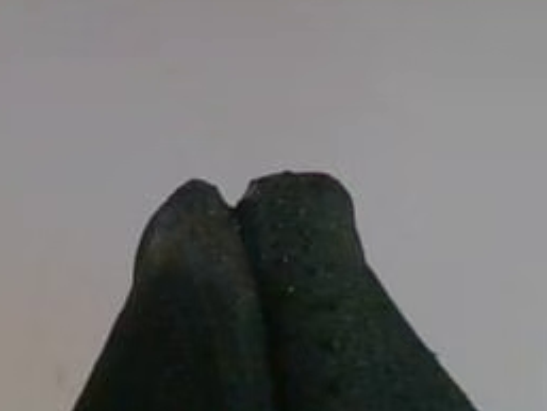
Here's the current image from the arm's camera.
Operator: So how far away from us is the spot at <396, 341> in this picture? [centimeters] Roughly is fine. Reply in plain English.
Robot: The spot at <396, 341> has a depth from the camera of 7 cm.
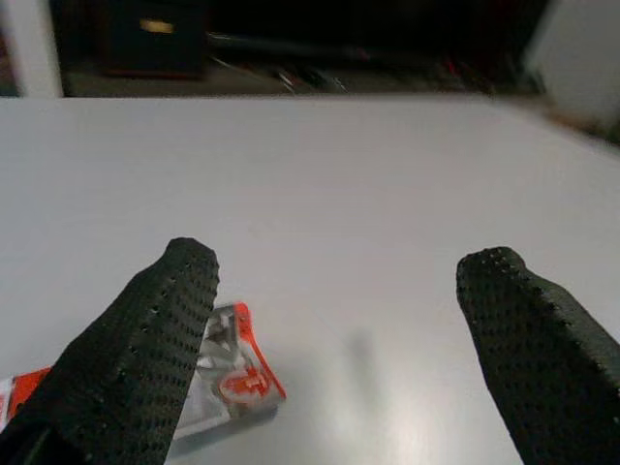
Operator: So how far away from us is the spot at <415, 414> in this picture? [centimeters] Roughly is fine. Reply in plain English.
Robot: The spot at <415, 414> has a depth from the camera of 19 cm.
